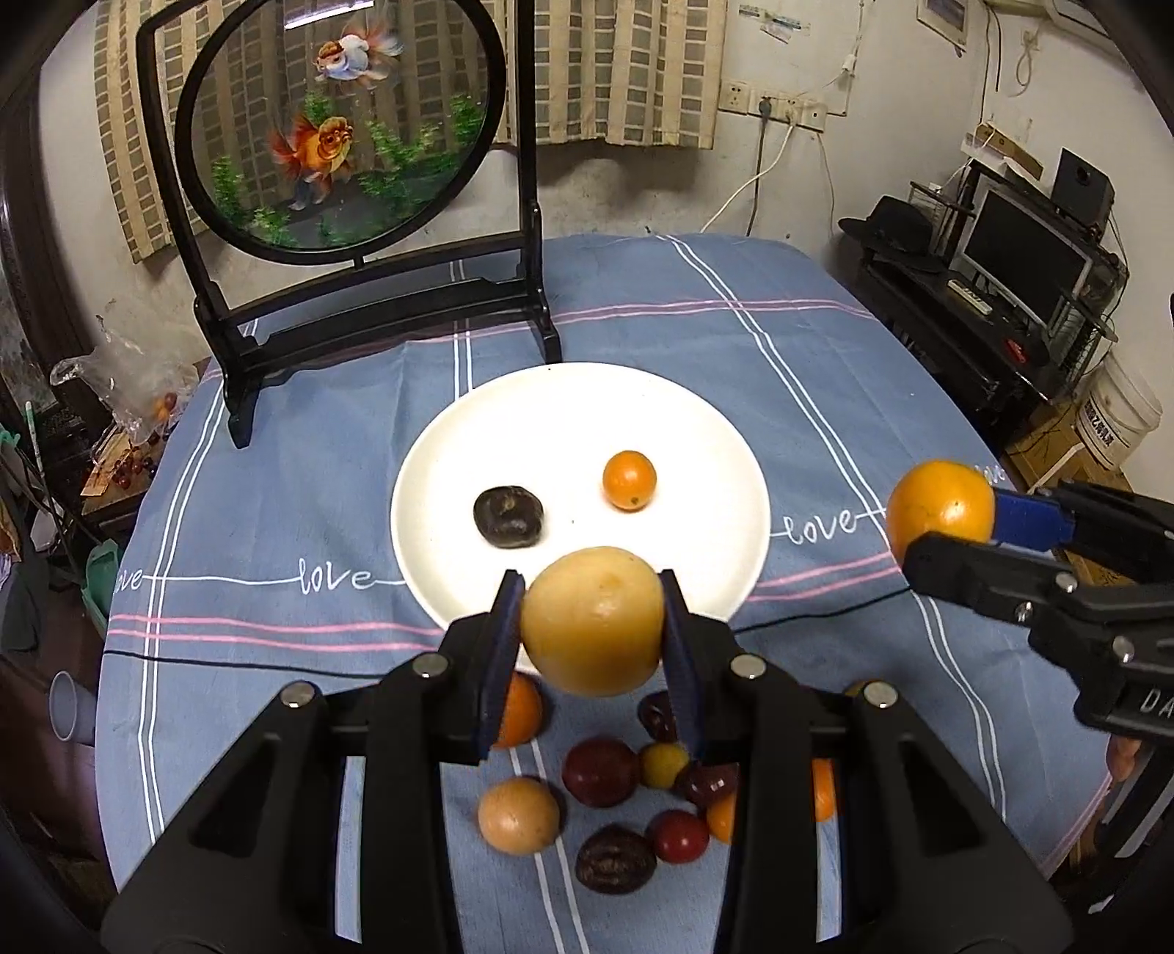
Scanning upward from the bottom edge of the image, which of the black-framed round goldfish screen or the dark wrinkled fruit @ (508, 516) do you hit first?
the dark wrinkled fruit
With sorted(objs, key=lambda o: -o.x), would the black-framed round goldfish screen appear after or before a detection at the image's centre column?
after
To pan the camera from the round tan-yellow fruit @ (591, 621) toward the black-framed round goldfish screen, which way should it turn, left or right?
left
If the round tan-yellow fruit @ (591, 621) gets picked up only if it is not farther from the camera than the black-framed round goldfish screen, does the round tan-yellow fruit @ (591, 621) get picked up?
yes
